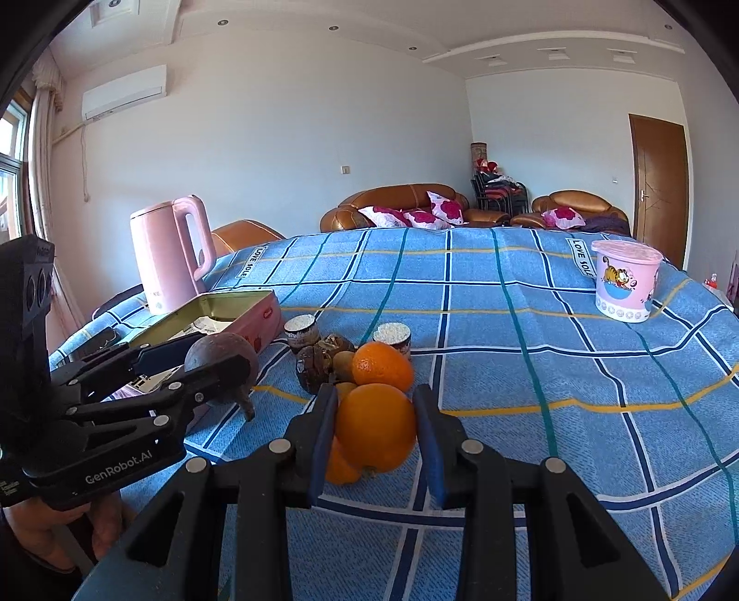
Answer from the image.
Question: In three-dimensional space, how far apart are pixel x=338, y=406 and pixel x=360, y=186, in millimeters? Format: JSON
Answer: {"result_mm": 3099}

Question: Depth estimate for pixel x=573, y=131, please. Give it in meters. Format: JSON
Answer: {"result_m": 2.490}

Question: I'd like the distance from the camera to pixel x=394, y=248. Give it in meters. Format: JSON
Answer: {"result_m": 0.471}

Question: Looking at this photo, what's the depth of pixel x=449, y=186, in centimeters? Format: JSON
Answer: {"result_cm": 363.2}

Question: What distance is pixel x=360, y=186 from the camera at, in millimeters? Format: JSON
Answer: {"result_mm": 2842}

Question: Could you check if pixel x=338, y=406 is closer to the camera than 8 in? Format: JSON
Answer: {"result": true}

